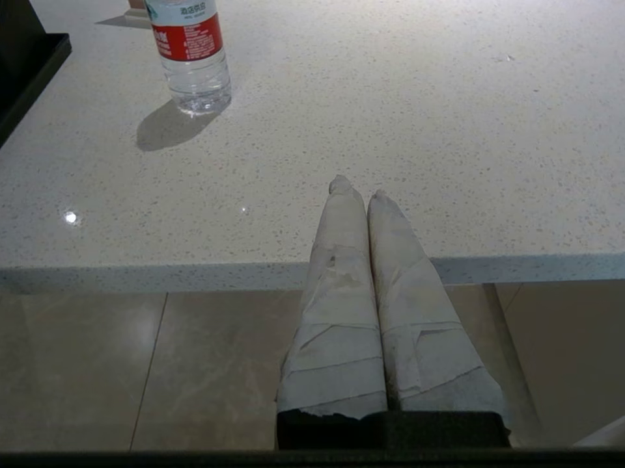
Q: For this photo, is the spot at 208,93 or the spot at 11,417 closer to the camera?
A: the spot at 208,93
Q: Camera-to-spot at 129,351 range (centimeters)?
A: 121 centimeters
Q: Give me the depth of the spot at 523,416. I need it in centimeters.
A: 105 centimeters
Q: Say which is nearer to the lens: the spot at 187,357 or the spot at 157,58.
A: the spot at 157,58
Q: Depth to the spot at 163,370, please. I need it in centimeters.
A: 117 centimeters
